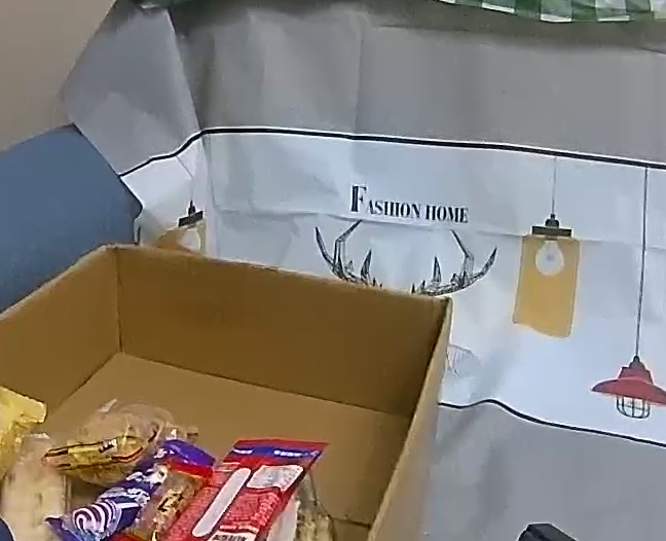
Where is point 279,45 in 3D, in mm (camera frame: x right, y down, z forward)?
(-55, -244, 810)

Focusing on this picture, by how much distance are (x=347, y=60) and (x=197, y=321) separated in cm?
36.1

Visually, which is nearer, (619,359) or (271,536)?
(271,536)

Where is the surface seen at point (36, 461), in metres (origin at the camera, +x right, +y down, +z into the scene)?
(-0.184, 0.117, 0.443)

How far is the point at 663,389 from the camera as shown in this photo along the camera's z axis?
650mm

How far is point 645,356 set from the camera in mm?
682

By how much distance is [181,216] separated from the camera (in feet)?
2.54

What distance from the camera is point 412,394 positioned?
559mm

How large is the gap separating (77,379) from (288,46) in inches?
17.00

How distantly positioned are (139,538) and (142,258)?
0.823ft

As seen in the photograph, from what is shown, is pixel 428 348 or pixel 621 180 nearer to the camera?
pixel 428 348

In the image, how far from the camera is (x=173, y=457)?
45.2cm

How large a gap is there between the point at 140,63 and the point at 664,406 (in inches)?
25.04

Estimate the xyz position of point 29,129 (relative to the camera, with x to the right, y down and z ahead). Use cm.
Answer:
(-47.0, -23.0, 112.8)

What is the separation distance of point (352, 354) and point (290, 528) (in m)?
0.19

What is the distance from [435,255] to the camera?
2.589ft

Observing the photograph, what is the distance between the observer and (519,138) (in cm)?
77.2

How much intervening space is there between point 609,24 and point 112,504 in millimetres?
662

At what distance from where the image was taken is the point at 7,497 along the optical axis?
1.335 ft

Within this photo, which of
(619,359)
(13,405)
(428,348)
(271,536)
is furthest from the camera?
(619,359)

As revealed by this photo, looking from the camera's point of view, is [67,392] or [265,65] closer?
[67,392]

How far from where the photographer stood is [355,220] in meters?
0.80

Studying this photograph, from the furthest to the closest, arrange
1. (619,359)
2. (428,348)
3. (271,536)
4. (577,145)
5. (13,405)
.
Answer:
(577,145), (619,359), (428,348), (13,405), (271,536)
